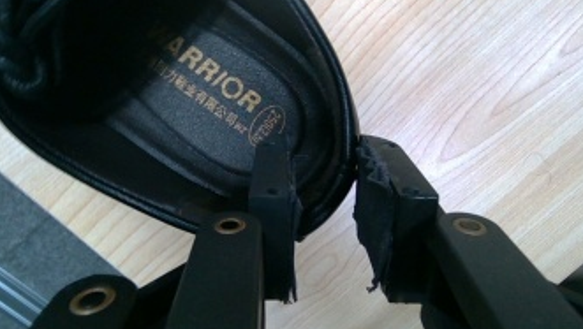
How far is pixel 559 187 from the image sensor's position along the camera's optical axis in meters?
0.23

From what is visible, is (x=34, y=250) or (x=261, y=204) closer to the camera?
(x=261, y=204)

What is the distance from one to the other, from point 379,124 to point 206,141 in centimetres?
9.3

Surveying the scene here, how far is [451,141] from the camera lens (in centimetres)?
21.6

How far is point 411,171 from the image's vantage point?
0.09 metres

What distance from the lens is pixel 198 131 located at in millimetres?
174

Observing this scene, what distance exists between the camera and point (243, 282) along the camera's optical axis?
0.06 metres

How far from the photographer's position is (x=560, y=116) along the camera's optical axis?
0.730 ft

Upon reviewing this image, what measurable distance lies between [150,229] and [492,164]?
198mm

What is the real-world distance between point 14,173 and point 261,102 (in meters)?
0.13

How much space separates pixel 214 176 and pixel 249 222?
0.10 meters

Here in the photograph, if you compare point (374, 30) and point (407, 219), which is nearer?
point (407, 219)

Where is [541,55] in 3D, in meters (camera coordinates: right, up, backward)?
(0.138, 0.060, -0.211)

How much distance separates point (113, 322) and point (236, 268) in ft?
0.07

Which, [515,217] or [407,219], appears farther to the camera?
[515,217]

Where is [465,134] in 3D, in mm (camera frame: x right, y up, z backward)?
(98, 17, -216)

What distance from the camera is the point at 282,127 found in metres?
0.18

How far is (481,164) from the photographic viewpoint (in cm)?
22.2

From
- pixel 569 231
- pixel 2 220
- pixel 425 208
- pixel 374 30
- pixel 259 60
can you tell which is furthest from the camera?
pixel 2 220

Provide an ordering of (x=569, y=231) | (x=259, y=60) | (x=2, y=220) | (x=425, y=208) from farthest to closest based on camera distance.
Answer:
(x=2, y=220) → (x=569, y=231) → (x=259, y=60) → (x=425, y=208)

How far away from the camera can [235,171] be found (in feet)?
0.59

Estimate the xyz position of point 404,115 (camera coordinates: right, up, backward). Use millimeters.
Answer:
(61, 27, -207)

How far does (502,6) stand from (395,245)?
0.18m
